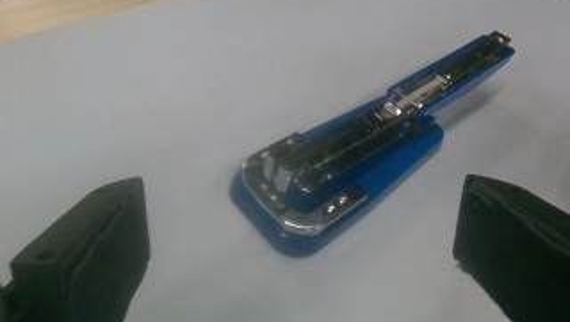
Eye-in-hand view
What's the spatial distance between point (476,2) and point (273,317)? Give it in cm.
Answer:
Approx. 38.8 centimetres
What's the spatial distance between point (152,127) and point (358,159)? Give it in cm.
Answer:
Approx. 11.8 centimetres
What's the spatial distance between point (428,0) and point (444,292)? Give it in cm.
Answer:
Approx. 31.0 centimetres
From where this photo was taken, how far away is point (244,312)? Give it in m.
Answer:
Approx. 0.159 metres
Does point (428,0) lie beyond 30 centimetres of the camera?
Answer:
Yes
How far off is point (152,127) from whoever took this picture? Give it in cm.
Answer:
Approx. 22.0 centimetres
